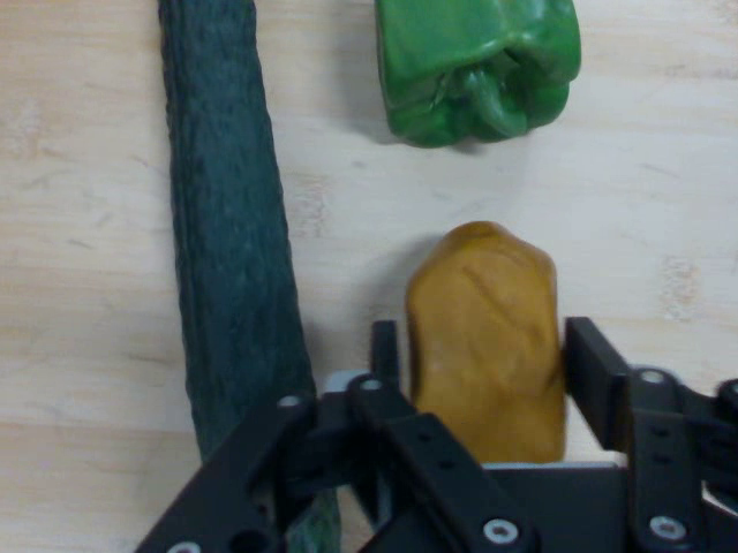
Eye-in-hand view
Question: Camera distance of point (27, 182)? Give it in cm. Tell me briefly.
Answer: Measured from the camera, point (27, 182) is 26.2 centimeters away.

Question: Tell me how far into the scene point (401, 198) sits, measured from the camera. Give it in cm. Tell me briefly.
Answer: Point (401, 198) sits 26.3 centimeters from the camera.

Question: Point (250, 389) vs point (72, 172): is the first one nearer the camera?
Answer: yes

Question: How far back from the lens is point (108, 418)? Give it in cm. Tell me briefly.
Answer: Point (108, 418) sits 24.4 centimeters from the camera.

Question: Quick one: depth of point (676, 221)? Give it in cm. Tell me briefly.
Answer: From the lens, point (676, 221) is about 26.2 centimeters away.

